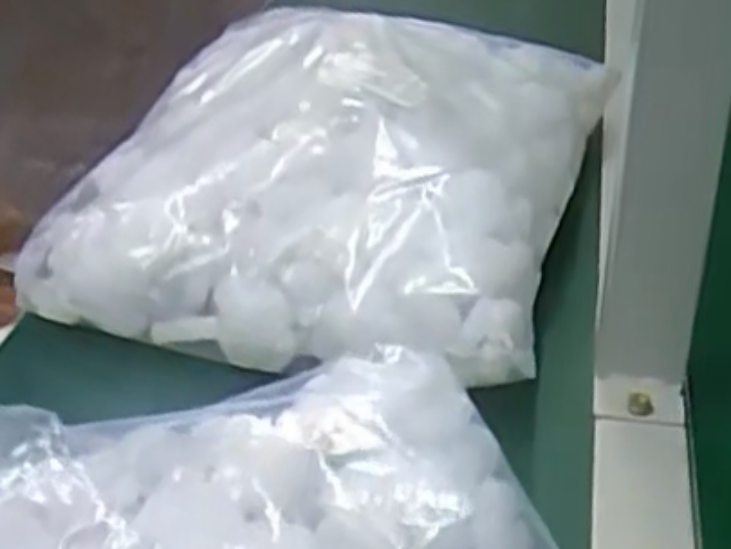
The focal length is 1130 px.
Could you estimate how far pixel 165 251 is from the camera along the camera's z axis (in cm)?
53.3

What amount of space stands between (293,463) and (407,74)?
267 millimetres

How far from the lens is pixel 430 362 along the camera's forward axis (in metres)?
0.488

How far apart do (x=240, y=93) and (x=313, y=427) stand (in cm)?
25.4

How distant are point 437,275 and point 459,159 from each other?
68mm

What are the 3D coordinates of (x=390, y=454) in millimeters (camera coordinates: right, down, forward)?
(10, 68, 427)

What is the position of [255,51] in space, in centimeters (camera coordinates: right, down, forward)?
(-6.2, -12.5, 64.6)

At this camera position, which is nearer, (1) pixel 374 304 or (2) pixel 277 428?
(2) pixel 277 428

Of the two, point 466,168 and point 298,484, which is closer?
point 298,484

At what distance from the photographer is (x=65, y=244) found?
55.6 cm

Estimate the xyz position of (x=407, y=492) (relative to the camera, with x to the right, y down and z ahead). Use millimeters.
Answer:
(15, 79, 409)

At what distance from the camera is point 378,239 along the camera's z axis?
52.4 cm

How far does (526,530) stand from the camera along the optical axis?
42.9cm

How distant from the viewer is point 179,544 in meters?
0.375

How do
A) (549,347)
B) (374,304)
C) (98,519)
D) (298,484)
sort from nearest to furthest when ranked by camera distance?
(98,519)
(298,484)
(374,304)
(549,347)

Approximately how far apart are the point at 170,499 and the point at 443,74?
1.040 ft

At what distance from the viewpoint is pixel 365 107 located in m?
0.577

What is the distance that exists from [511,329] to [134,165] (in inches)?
10.05

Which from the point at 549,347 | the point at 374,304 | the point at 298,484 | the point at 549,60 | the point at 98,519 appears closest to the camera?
the point at 98,519

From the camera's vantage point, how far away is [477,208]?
53.0cm

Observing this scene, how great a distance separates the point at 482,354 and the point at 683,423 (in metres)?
0.097

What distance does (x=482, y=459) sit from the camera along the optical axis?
437 mm

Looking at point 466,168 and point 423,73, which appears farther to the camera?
point 423,73
